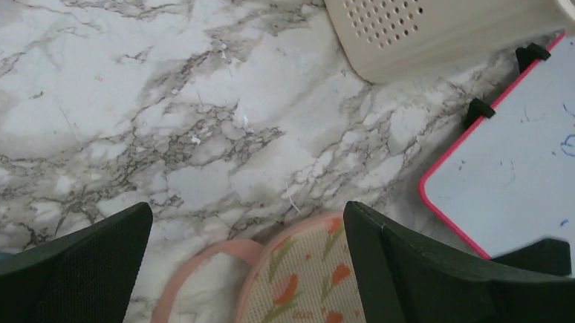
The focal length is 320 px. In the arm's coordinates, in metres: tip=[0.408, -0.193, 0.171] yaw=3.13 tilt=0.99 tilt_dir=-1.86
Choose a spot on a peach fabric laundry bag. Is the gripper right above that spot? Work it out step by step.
Peach fabric laundry bag: pixel (300, 299)
Where the gripper would land: (187, 198)
Gap right in the image ≈ 0.093 m
Gap up in the image ≈ -0.090 m
Image right, in the arm's axes = (cos(yaw), sin(yaw)) = (cos(3.13), sin(3.13)) = (-1.000, 0.012)
Image up, in the arm's axes = (-sin(yaw), cos(yaw)) = (-0.012, -1.000)
Move = gap right · image right + gap up · image up = 0.093 · (-1.000, 0.012) + (-0.090) · (-0.012, -1.000) = (-0.092, 0.091) m
Target = tip + move = (0.408, -0.193) + (-0.092, 0.091) = (0.316, -0.102) m
Distance to move = √((-0.092)² + 0.091²) = 0.129 m
Lined up (within 0.02 m)? 0.129 ≥ 0.02, so no
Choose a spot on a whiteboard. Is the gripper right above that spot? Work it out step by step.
Whiteboard: pixel (497, 188)
Where the gripper would land: (187, 198)
Gap right in the image ≈ 0.345 m
Gap up in the image ≈ 0.008 m
Image right, in the arm's axes = (cos(yaw), sin(yaw)) = (cos(3.13), sin(3.13)) = (-1.000, 0.012)
Image up, in the arm's axes = (-sin(yaw), cos(yaw)) = (-0.012, -1.000)
Move = gap right · image right + gap up · image up = 0.345 · (-1.000, 0.012) + 0.008 · (-0.012, -1.000) = (-0.345, -0.004) m
Target = tip + move = (0.408, -0.193) + (-0.345, -0.004) = (0.063, -0.197) m
Distance to move = √((-0.345)² + (-0.004)²) = 0.345 m
Lined up (within 0.02 m)? 0.345 ≥ 0.02, so no
